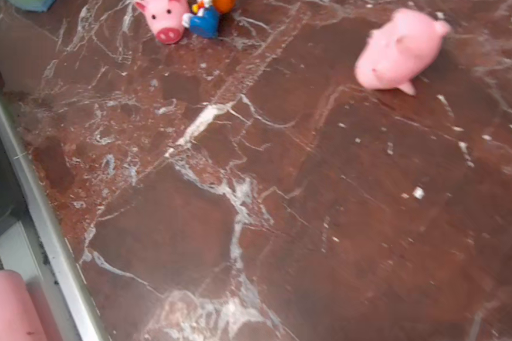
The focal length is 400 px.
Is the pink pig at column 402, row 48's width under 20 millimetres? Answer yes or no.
No
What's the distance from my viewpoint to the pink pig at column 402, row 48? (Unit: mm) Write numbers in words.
Two hundred one millimetres
